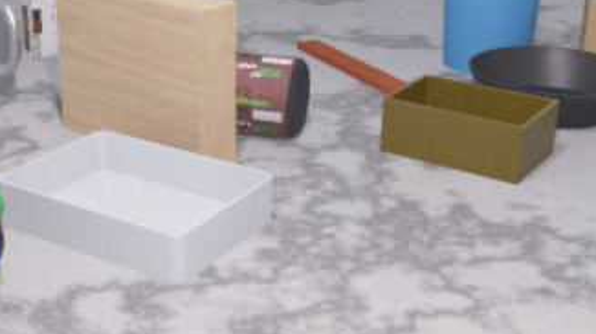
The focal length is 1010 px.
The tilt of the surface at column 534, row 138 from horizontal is 90°.
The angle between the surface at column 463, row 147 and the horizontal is 90°.
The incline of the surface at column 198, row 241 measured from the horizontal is 90°.
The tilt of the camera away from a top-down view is 67°.
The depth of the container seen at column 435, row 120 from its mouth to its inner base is 1.7 inches.
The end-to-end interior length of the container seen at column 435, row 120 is 4.2 inches.
